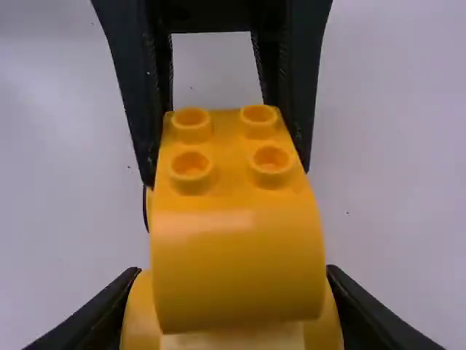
**Question:** Determine the vertical component, in the gripper camera image, of the yellow block located at 238,259's offset from the gripper's pointing line. Answer in a sentence.
**Answer:** In the tool frame, the up-or-down offset from the tool line to the yellow block located at 238,259 is 3.5cm up.

